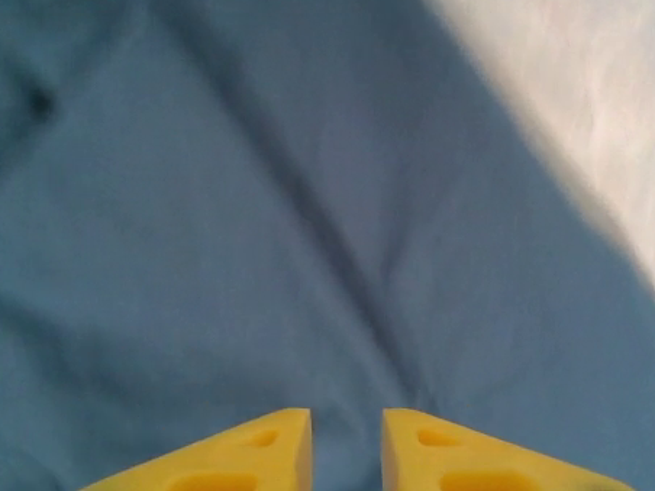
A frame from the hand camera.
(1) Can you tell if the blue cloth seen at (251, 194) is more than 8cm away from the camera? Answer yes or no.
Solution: yes
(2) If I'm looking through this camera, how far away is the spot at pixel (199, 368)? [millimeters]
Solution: roughly 197mm
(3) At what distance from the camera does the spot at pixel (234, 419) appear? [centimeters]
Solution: roughly 20.4cm
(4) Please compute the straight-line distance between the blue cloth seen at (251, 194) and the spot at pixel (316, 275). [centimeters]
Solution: roughly 3.6cm
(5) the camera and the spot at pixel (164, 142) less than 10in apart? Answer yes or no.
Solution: yes
